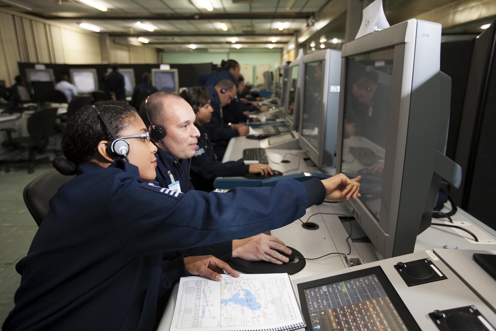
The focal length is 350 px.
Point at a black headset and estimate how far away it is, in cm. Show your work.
Pixel: (115, 143)
Endpoints: (93, 105), (127, 161)
Size in the image = √((127 − 93)² + (161 − 105)²) = 66 px
Physical size ≈ 16.7 cm
Depth = focal length × physical size ÷ size in the image = 350 × 16.7 ÷ 66 = 88.6 cm
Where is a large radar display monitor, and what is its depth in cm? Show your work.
Pixel: (367, 122)
Endpoints: (370, 52), (370, 213)
Size in the image = 213 − 52 = 161 px
Physical size ≈ 50.8 cm
Depth = focal length × physical size ÷ size in the image = 350 × 50.8 ÷ 161 = 110.4 cm
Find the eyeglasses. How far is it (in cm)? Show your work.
Pixel: (139, 136)
Endpoints: (118, 137), (149, 136)
Size in the image = √((149 − 118)² + (137 − 136)²) = 31 px
Physical size ≈ 8.7 cm
Depth = focal length × physical size ÷ size in the image = 350 × 8.7 ÷ 31 = 98.2 cm
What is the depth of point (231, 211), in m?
0.831
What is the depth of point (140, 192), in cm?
79.1
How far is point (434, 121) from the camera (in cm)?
85.1
